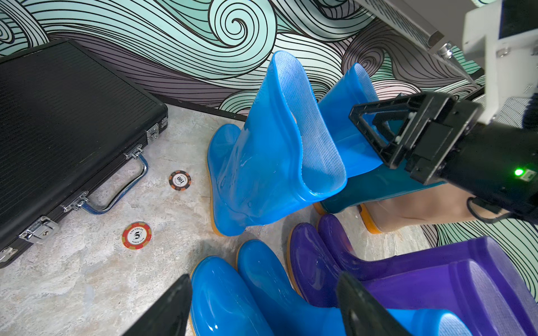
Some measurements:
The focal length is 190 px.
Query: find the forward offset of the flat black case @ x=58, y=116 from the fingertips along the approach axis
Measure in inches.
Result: about 9 inches
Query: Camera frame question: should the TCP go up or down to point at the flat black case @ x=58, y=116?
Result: up
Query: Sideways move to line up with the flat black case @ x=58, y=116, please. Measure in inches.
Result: 12 inches to the left
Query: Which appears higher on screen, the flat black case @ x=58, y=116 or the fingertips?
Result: the flat black case @ x=58, y=116
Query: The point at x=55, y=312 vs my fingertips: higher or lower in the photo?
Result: lower
